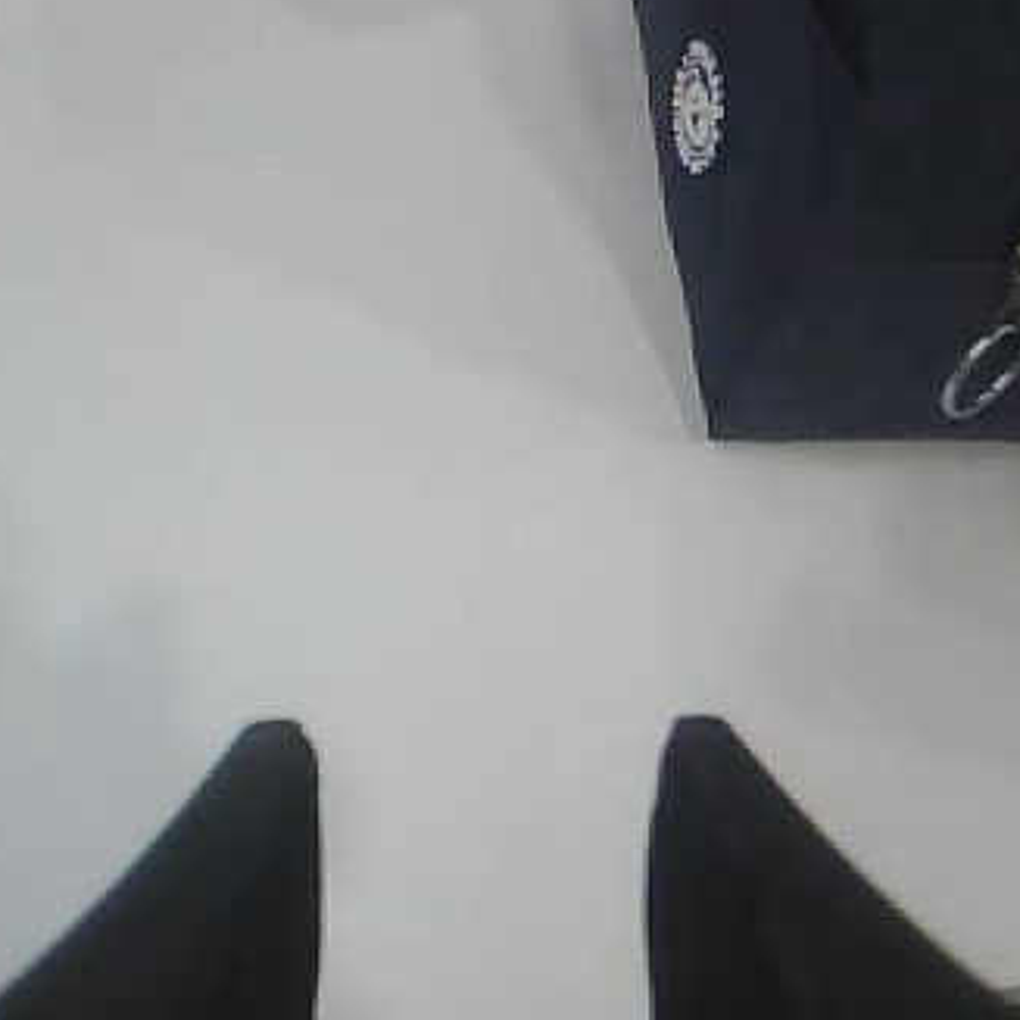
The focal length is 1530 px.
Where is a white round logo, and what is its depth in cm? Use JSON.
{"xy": [700, 92], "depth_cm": 44.8}
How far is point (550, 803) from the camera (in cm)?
39.9
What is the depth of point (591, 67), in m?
0.533
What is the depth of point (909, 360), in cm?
41.7
